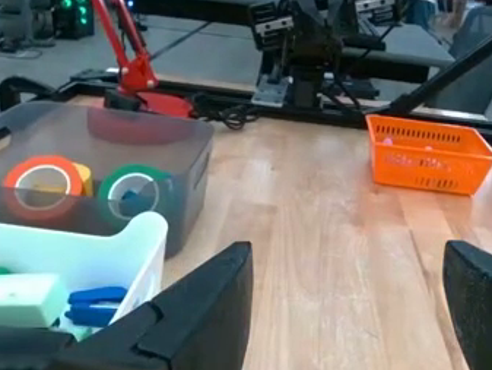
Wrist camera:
TCP to the grey translucent bin at (110, 139) along tool axis: 0.369 m
required lateral move for the grey translucent bin at (110, 139): left
